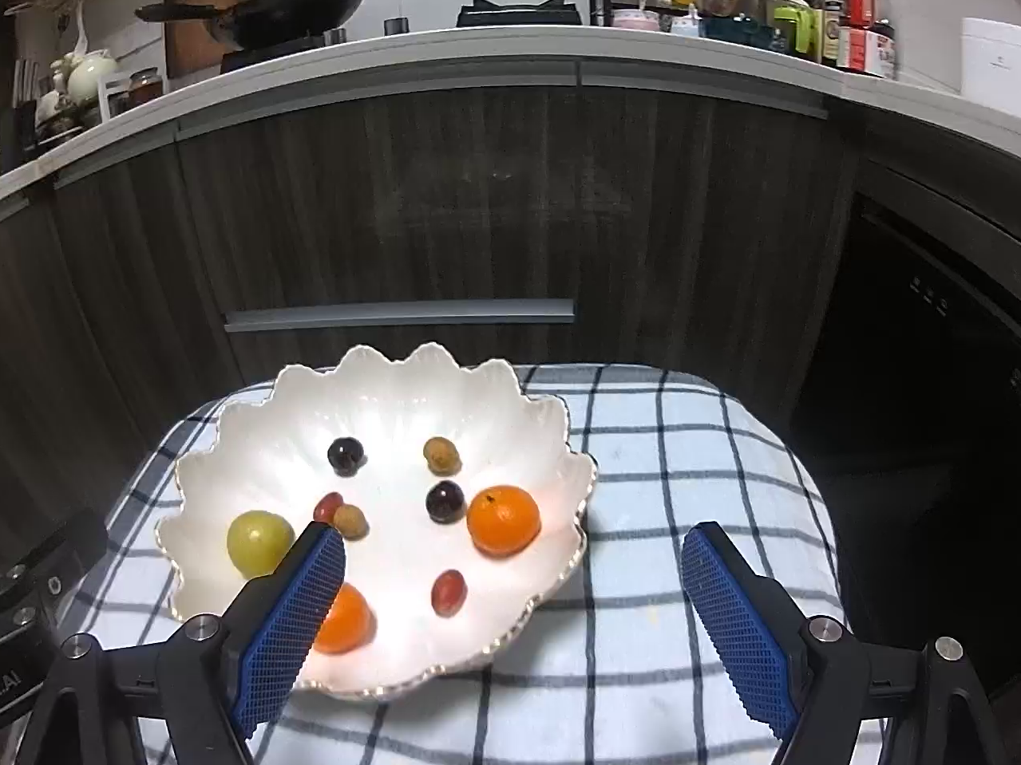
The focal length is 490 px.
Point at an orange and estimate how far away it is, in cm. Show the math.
Position in the image: (504, 517)
Endpoints: (469, 533), (537, 506)
Apparent size = √((537 − 469)² + (533 − 506)²) = 73 px
Real size ≈ 4.6 cm
Distance = focal length × real size ÷ apparent size = 490 × 4.6 ÷ 73 = 30.9 cm
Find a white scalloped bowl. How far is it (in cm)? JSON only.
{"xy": [268, 459], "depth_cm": 35.2}
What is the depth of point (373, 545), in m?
0.32
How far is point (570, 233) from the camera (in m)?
0.64
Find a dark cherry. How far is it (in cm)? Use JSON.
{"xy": [446, 502], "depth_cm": 32.5}
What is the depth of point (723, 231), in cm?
62.7
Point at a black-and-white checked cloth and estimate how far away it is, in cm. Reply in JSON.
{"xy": [606, 747], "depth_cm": 20.7}
